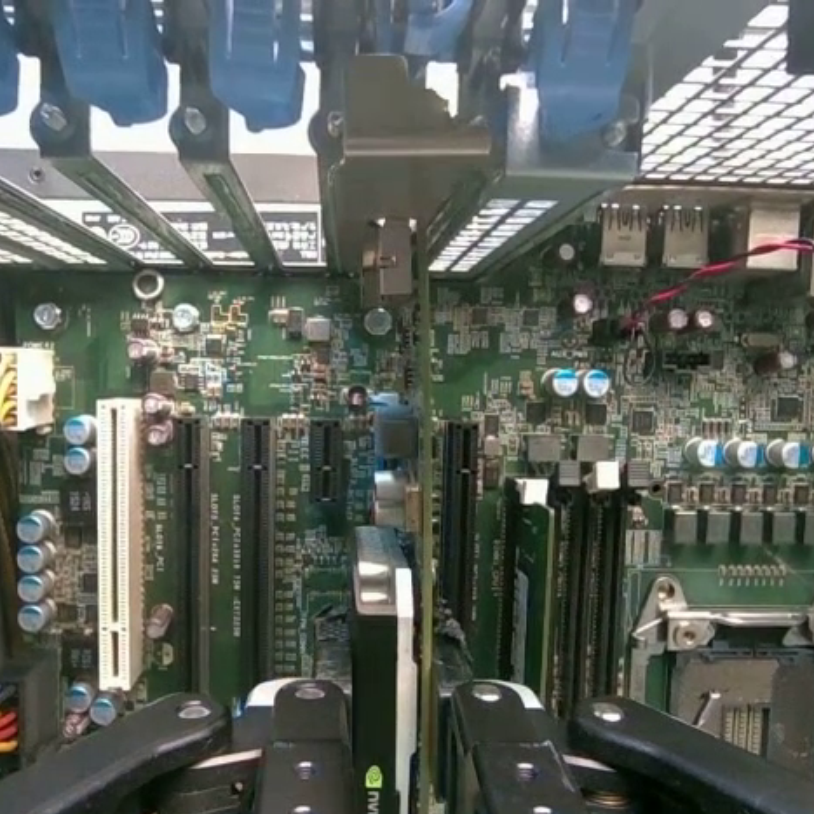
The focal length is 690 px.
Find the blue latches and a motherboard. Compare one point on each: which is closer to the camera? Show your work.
Blue latches: pixel (108, 53), depth ≈ 8.4 cm
Motherboard: pixel (246, 351), depth ≈ 21.0 cm
Depths: 8.4 < 21.0
Closer: blue latches
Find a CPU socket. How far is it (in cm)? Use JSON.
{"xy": [745, 663], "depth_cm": 21.7}
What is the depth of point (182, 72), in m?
0.095
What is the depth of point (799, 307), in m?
0.211
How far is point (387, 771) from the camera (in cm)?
12.2
